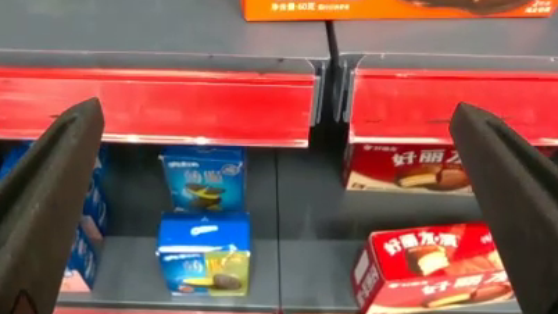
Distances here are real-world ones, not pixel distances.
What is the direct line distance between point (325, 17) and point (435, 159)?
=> 42.1 cm
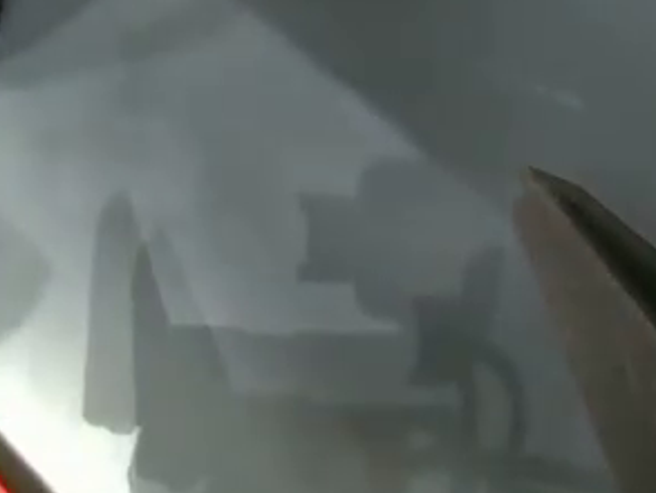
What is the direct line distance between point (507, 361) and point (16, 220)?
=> 14.6 cm
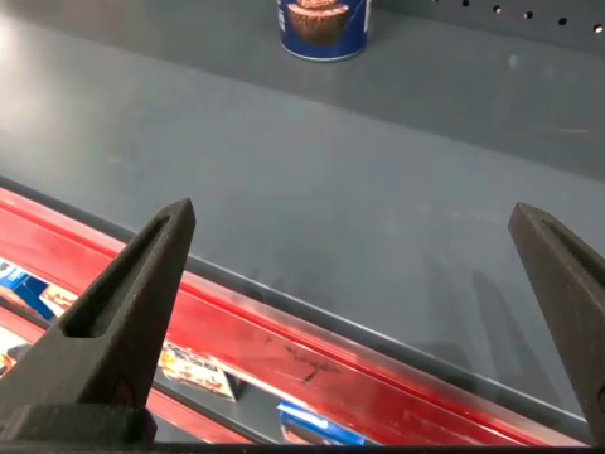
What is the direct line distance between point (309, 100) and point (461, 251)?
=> 13.7 cm
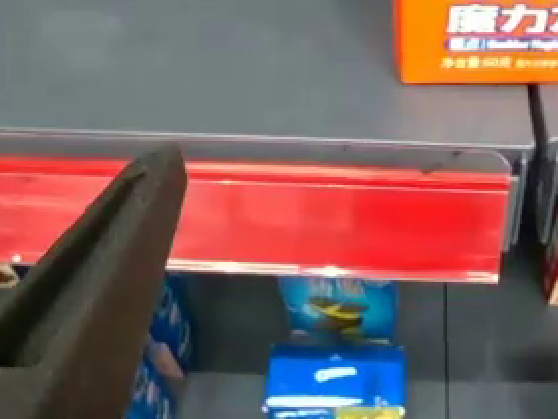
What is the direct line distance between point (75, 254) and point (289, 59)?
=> 16.0 cm
